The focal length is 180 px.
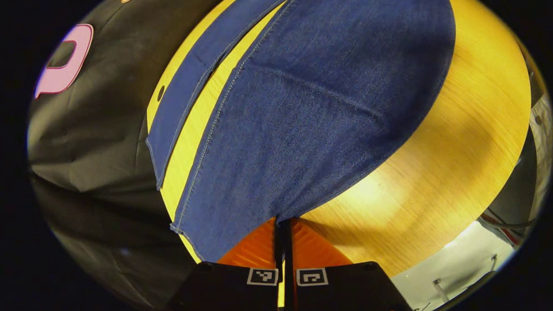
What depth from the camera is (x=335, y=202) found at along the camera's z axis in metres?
0.130

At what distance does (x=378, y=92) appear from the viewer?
0.360 ft

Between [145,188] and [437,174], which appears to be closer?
[437,174]

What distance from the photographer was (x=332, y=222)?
0.426ft

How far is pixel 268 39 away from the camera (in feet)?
0.618

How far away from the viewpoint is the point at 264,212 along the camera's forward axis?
0.544ft

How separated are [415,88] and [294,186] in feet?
0.438

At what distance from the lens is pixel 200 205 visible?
0.238 meters

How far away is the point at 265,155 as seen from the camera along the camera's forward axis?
17.1 cm

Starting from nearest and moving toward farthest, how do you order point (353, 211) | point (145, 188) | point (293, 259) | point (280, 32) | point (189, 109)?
point (293, 259) < point (353, 211) < point (280, 32) < point (189, 109) < point (145, 188)

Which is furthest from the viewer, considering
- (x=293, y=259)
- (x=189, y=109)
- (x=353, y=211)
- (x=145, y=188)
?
(x=145, y=188)

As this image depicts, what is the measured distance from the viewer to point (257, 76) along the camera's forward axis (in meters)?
0.189

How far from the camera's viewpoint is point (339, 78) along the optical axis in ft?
0.427

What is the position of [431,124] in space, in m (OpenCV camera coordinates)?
(0.110, -0.024, 0.089)

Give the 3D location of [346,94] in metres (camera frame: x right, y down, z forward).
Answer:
(0.055, -0.055, 0.126)

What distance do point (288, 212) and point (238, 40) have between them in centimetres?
29.9

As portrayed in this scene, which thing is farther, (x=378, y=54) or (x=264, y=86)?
(x=264, y=86)

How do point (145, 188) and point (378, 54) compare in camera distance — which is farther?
point (145, 188)

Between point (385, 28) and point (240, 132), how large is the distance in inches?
7.81

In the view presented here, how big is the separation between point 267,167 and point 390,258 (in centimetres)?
14.6

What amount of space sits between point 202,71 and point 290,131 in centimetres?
25.9

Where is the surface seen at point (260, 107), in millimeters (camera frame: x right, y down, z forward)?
(-17, -57, 180)

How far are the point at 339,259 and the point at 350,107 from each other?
4.71 inches
